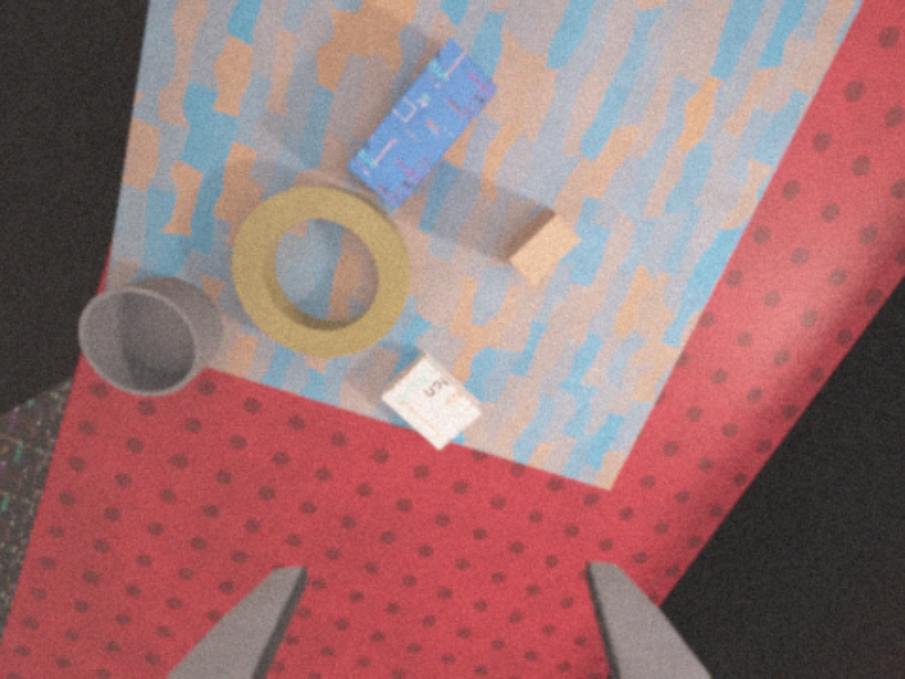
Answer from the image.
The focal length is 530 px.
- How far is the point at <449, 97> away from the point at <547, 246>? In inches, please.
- approx. 4.1 in
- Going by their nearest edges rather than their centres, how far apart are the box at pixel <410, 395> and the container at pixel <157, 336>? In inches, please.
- approx. 4.7 in
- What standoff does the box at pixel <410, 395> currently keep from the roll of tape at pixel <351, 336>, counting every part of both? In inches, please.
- approx. 1.2 in
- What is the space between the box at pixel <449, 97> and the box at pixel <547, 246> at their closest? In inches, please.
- approx. 2.8 in
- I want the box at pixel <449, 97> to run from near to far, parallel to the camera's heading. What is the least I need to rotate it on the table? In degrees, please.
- approx. 37°
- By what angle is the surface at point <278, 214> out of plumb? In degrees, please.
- approx. 89°
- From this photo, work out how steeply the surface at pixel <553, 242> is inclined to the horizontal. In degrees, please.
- approx. 0°
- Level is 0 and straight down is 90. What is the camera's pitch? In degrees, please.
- approx. 71°
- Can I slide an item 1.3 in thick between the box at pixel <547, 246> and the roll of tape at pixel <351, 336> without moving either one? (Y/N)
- Y
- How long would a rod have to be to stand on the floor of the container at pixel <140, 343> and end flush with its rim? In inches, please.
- approx. 1.3 in
